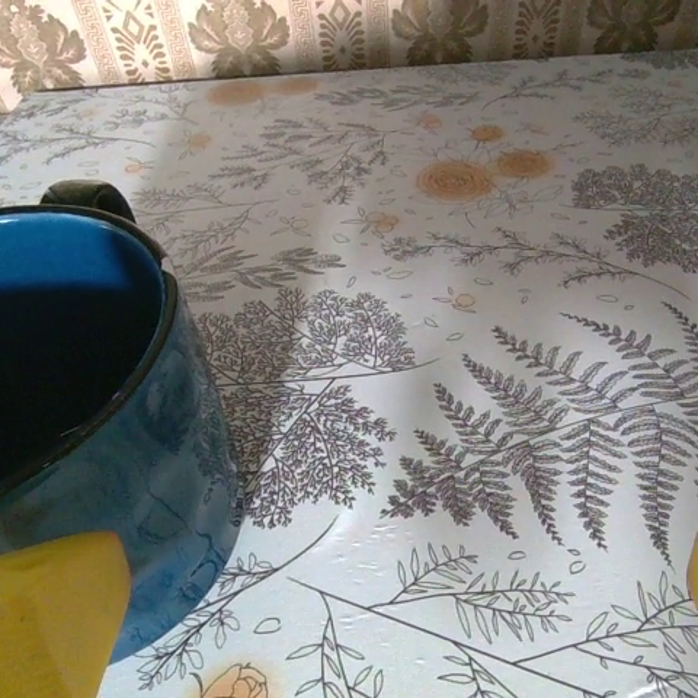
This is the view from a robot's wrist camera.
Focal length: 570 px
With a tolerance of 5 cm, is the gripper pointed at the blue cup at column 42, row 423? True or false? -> False.
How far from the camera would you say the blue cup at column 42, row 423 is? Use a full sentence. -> Looking through the camera, the blue cup at column 42, row 423 is about 15.9 cm away.
